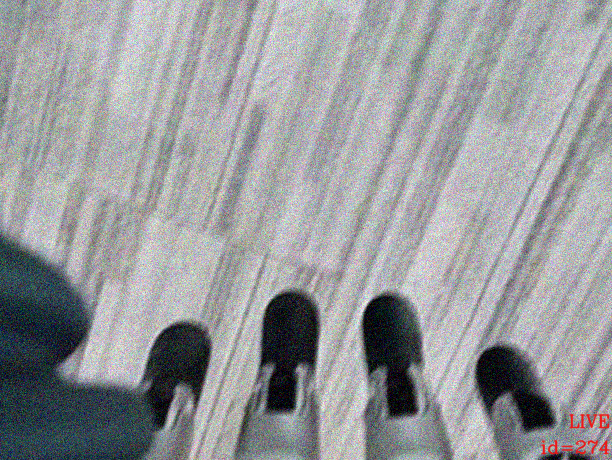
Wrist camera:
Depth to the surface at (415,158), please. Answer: About 59.4cm.
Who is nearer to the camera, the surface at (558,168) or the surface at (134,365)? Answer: The surface at (558,168).
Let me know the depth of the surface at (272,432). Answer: About 15.2cm.
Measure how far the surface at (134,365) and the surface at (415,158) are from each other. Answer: About 32.1cm.
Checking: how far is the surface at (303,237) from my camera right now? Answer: About 62.9cm.
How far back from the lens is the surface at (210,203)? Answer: About 63.0cm.
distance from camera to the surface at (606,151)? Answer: About 57.3cm.
